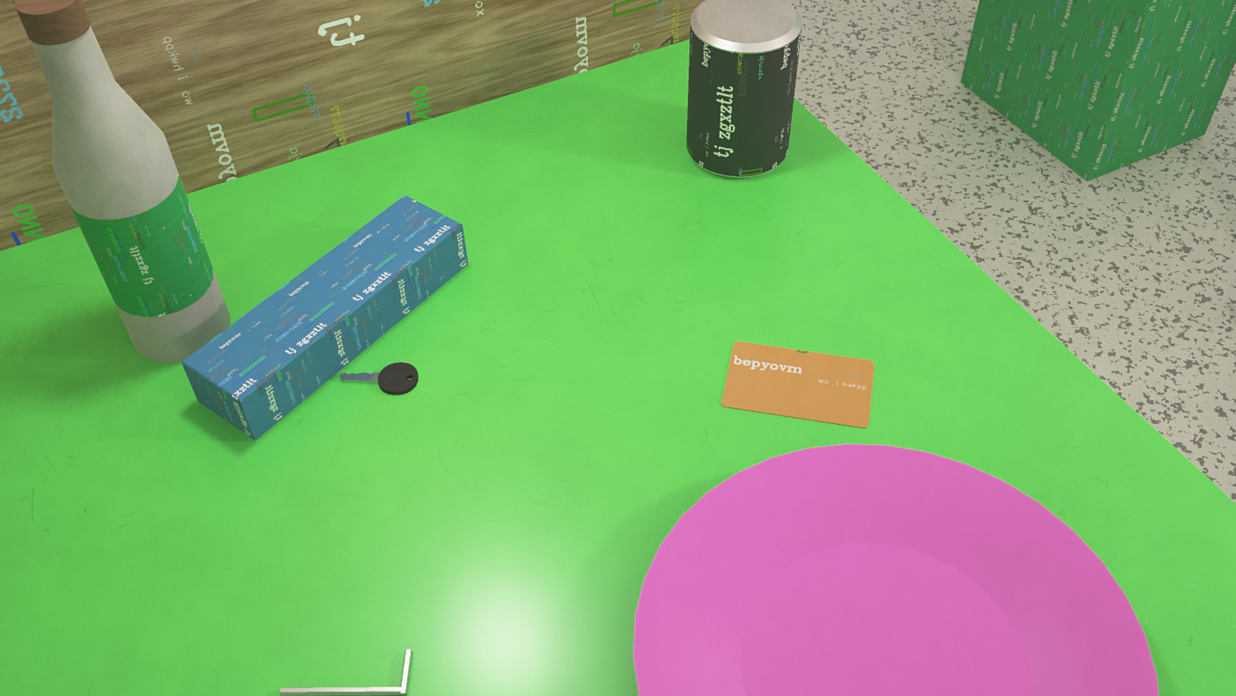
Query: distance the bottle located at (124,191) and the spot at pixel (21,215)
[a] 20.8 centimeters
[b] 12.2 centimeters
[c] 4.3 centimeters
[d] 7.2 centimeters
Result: a
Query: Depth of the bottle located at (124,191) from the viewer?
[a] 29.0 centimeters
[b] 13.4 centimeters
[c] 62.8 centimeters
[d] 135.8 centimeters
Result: c
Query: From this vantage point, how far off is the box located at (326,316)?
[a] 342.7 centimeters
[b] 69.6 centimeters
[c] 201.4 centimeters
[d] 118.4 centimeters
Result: b
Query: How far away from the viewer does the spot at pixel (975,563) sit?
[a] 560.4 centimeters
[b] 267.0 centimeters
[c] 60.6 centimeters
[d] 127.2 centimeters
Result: c
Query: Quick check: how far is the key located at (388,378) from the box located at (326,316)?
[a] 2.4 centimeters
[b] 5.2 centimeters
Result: b
